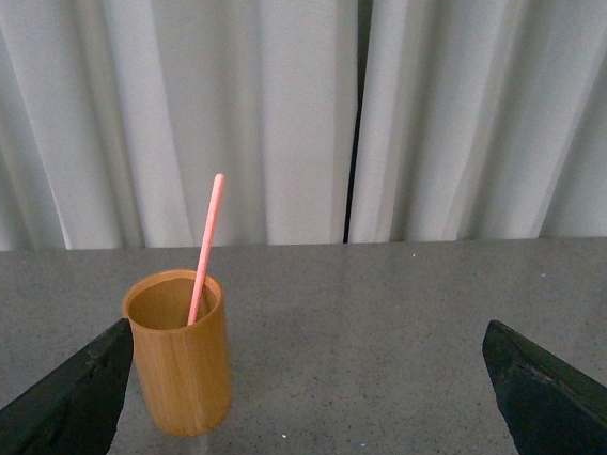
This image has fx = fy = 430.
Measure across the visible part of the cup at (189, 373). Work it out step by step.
Physical size ≈ 14.6 cm
Endpoints: (165, 271), (203, 432)
Size in the image = √((203 - 165)² + (432 - 271)²) = 165 px
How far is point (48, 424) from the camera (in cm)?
6.7
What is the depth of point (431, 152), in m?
0.609
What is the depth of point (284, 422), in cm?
38.8
